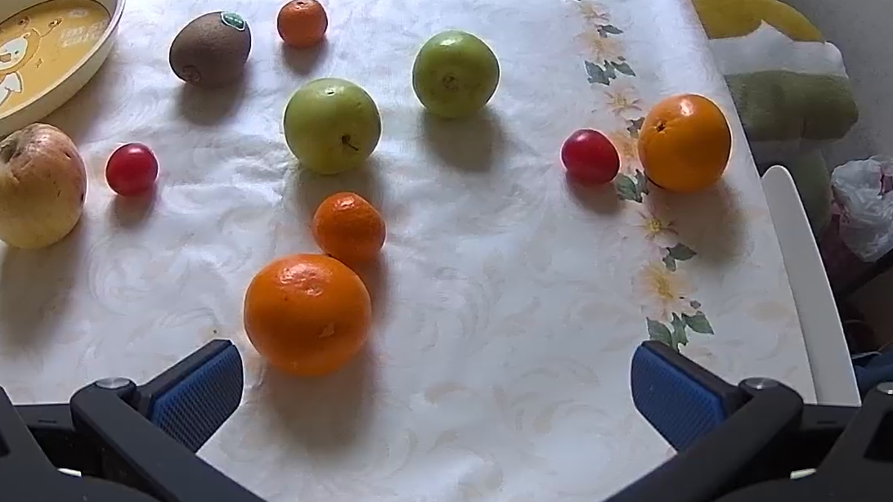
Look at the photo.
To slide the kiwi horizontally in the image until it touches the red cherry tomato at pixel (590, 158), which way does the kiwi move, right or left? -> right
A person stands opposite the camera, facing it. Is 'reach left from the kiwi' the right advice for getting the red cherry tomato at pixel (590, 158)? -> yes
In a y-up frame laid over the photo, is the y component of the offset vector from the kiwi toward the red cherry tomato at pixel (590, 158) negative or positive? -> negative
